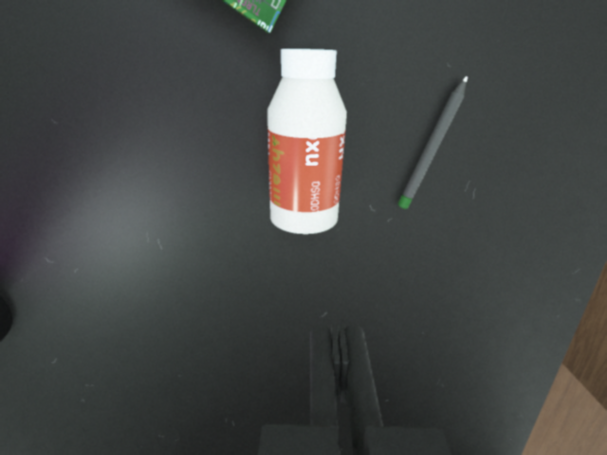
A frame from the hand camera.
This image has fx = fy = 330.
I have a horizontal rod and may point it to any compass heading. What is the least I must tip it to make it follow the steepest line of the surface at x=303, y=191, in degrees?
9
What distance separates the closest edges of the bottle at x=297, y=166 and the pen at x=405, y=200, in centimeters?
5.6
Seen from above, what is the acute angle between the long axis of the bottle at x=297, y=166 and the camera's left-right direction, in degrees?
89
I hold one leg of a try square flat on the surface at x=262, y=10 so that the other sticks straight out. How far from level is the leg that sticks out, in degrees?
90
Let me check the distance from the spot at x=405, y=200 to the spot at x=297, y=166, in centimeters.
10.4
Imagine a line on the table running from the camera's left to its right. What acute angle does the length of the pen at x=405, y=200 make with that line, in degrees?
73
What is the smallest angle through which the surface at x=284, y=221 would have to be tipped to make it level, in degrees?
41
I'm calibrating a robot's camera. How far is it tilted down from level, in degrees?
60
